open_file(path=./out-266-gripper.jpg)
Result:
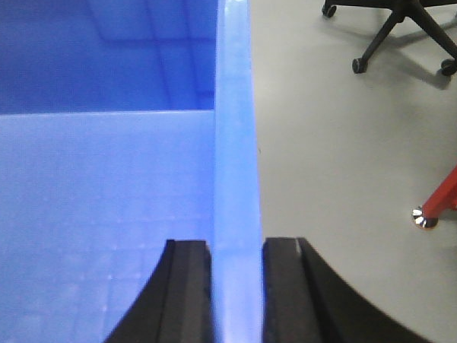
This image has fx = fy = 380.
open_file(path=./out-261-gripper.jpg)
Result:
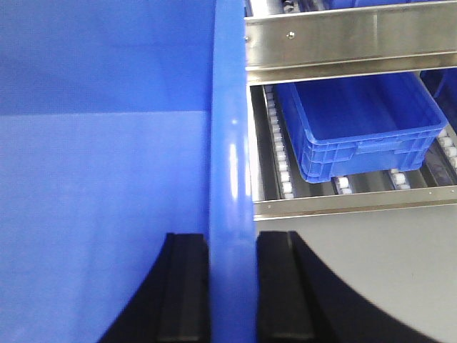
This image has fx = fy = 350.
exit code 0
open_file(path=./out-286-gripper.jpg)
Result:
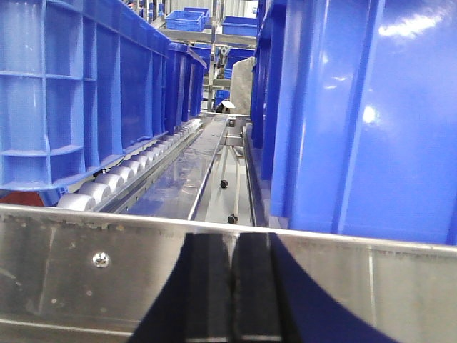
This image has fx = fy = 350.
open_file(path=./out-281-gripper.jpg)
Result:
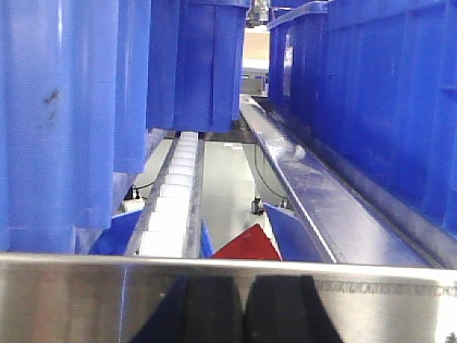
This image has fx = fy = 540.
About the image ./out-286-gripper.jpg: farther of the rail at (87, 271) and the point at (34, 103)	point at (34, 103)
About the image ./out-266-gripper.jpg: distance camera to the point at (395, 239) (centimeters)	123.7
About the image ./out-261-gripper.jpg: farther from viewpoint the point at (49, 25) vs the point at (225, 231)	point at (49, 25)
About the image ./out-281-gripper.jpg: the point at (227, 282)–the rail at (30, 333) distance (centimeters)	12.5
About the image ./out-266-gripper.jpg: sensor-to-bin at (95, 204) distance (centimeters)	29.3
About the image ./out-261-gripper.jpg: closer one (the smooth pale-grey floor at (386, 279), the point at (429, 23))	point at (429, 23)
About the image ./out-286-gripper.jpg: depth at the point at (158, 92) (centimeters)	55.6
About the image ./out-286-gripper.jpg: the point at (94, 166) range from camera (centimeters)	31.4
